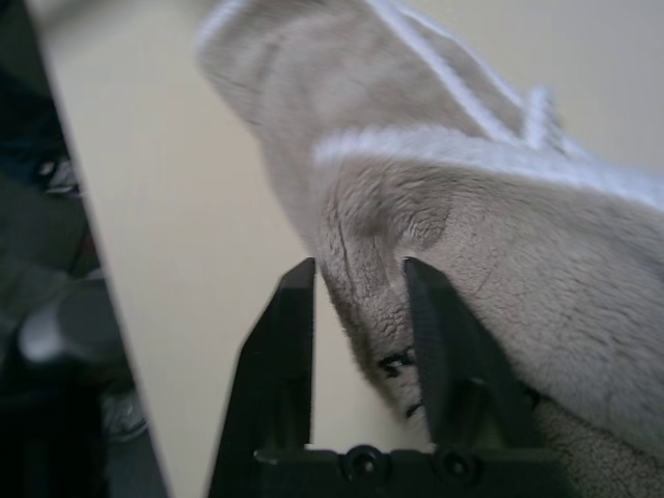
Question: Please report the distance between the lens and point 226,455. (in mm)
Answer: 68

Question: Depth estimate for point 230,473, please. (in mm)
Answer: 64

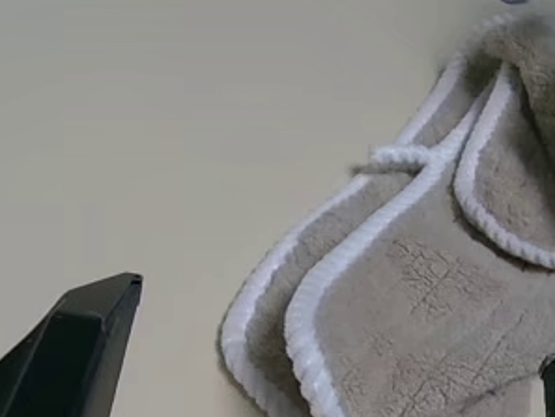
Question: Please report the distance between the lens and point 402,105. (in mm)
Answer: 409

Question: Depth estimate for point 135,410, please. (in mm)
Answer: 243

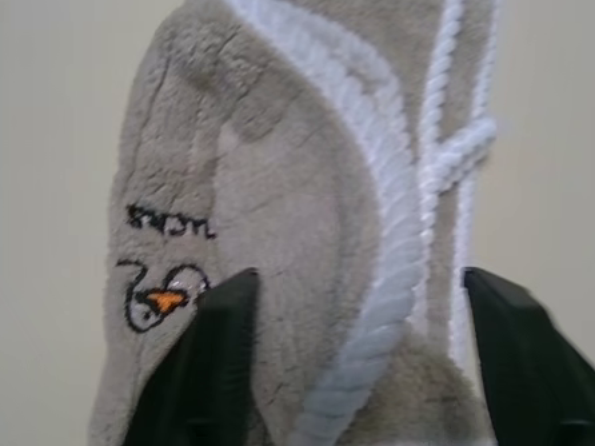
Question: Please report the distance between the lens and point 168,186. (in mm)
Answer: 148

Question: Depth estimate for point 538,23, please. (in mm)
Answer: 226

